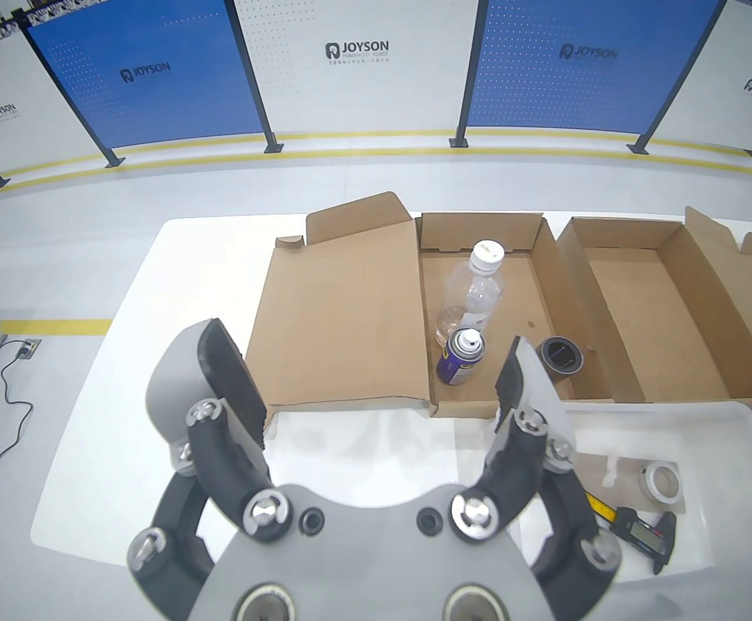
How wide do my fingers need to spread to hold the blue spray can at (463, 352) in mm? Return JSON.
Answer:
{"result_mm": 40}
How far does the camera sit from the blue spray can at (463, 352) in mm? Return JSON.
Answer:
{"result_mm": 314}
